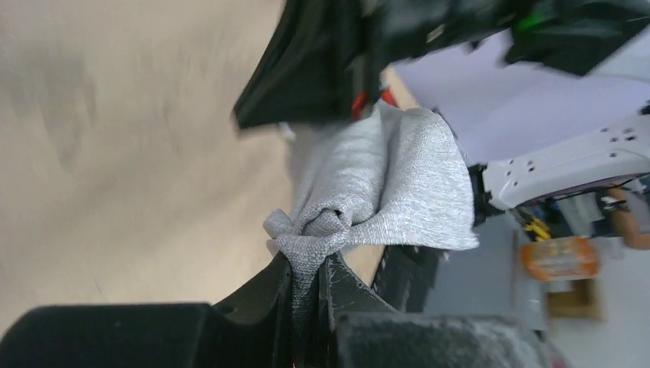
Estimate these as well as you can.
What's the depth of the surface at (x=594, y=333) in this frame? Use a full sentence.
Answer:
From the viewpoint of this photo, the surface at (x=594, y=333) is 222.3 centimeters away.
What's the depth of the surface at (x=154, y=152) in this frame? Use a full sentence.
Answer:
From the viewpoint of this photo, the surface at (x=154, y=152) is 33.2 centimeters away.
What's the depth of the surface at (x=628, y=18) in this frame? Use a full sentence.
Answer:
From the viewpoint of this photo, the surface at (x=628, y=18) is 20.1 centimeters away.
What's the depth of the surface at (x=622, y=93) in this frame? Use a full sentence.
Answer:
From the viewpoint of this photo, the surface at (x=622, y=93) is 59.9 centimeters away.
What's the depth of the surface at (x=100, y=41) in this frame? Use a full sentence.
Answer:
From the viewpoint of this photo, the surface at (x=100, y=41) is 32.6 centimeters away.
